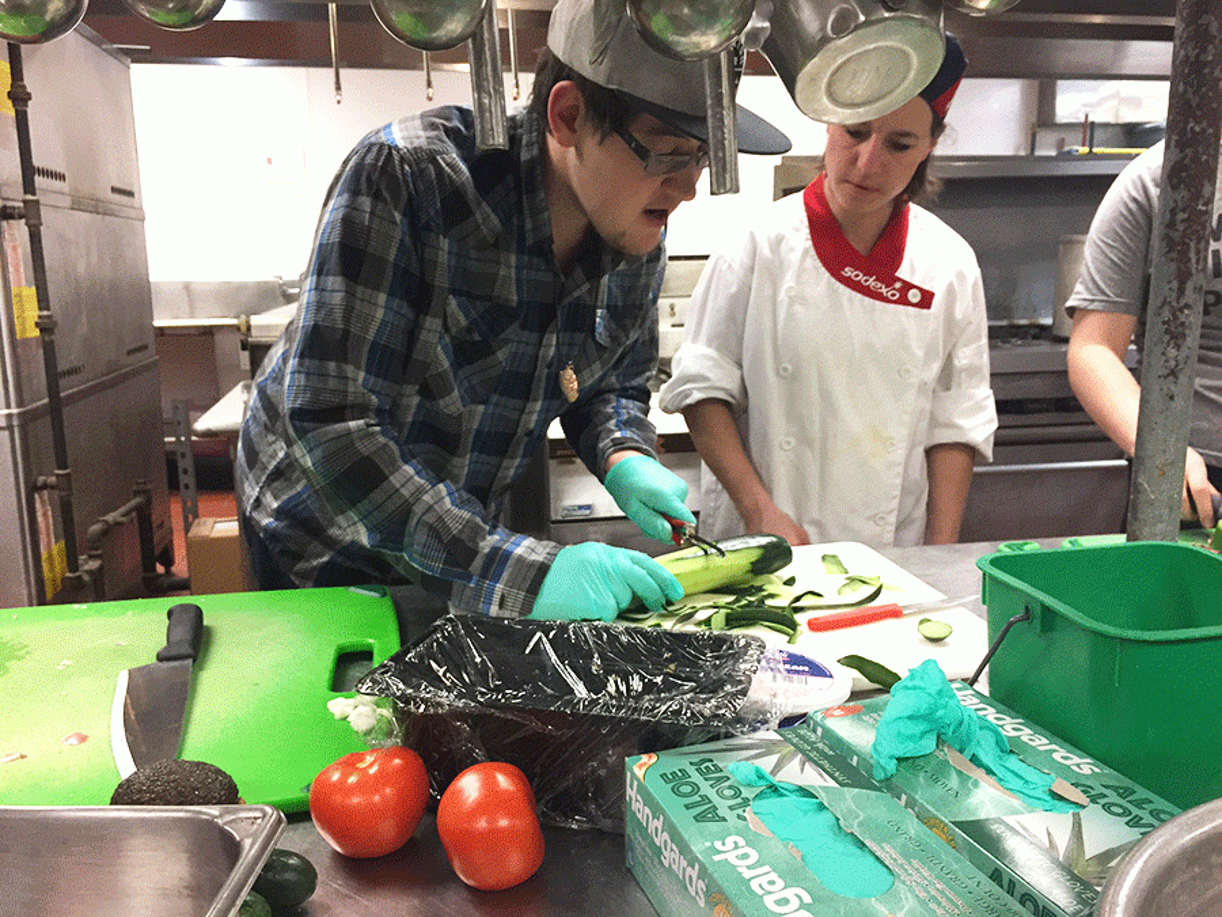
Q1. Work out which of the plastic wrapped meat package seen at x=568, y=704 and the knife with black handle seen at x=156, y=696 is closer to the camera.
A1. The nearer one is the plastic wrapped meat package.

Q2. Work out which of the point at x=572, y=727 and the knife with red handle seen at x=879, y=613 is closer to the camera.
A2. The nearer one is the point at x=572, y=727.

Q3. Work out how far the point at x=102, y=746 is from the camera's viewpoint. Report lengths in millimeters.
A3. About 1169 millimeters.

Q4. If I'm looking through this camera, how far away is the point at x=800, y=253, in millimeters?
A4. It's about 1891 millimeters away.

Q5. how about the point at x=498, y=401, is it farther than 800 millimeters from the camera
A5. Yep.

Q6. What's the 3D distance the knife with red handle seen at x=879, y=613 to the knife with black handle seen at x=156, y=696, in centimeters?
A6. My estimate is 66.8 centimeters.

